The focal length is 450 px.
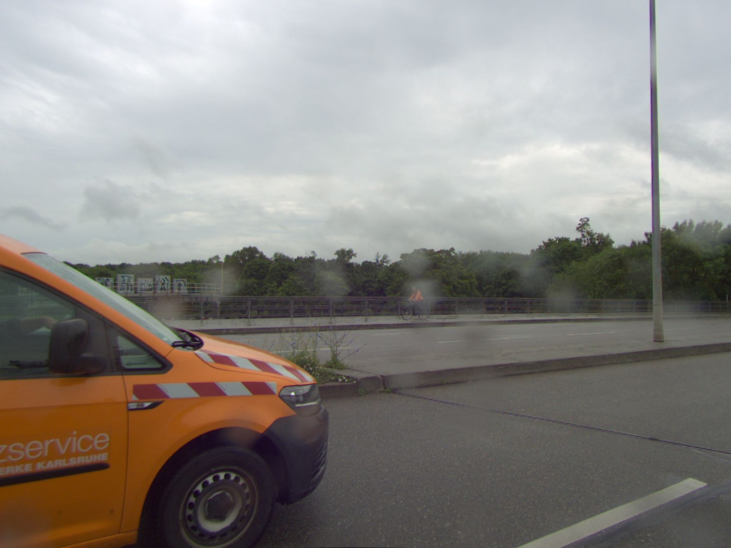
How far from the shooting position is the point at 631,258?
45.4 meters

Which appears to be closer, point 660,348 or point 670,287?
point 660,348

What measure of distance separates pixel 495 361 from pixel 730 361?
5.32m

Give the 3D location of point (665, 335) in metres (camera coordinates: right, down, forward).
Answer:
(7.24, 1.43, 10.99)

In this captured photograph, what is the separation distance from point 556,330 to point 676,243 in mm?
36908

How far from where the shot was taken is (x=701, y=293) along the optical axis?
46929mm

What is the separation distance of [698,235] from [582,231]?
1965 centimetres

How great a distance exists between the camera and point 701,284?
47103 millimetres

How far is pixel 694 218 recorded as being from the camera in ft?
169

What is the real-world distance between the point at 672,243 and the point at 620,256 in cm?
485

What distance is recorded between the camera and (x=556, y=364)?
26.0ft

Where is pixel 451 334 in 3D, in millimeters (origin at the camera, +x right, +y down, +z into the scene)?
(2629, 1784, 13794)

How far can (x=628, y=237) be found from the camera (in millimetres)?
51482

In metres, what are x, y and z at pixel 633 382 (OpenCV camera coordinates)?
(3.86, 1.50, 6.56)

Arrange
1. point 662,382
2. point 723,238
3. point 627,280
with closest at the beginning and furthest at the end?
point 662,382, point 627,280, point 723,238

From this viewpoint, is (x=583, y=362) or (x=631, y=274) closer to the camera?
(x=583, y=362)

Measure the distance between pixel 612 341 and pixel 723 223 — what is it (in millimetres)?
54911

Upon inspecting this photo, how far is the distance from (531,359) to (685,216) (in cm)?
5673

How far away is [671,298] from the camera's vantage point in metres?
44.8

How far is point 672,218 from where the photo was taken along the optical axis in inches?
2091

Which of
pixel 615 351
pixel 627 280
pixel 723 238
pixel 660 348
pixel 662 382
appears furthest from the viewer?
pixel 723 238

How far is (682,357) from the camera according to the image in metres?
9.05

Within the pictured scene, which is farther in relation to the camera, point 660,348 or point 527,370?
point 660,348
